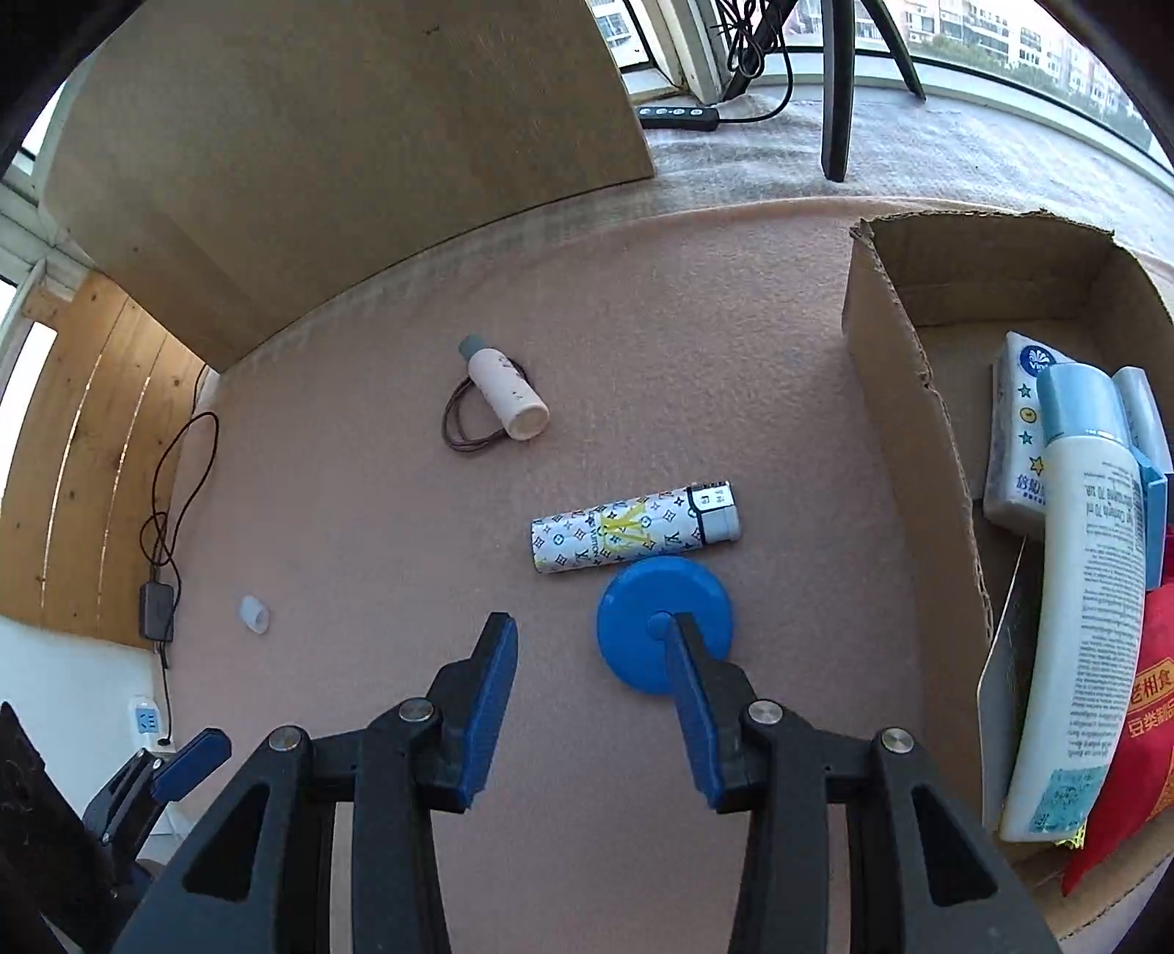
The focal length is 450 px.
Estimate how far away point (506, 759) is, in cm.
17.1
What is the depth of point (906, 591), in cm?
13.2
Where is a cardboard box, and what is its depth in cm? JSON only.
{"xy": [939, 286], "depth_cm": 12.3}
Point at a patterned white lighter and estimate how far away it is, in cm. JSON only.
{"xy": [687, 518], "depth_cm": 16.0}
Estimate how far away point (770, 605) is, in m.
0.151
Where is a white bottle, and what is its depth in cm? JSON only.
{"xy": [515, 402], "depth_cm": 18.6}
